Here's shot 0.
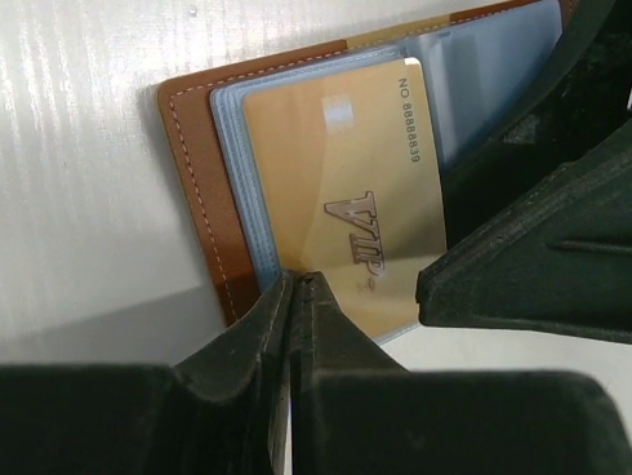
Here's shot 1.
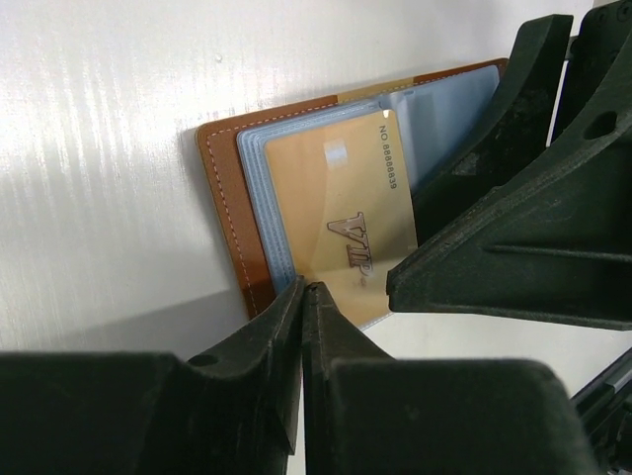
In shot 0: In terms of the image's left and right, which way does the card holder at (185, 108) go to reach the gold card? right
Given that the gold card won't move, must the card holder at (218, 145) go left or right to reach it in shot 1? right
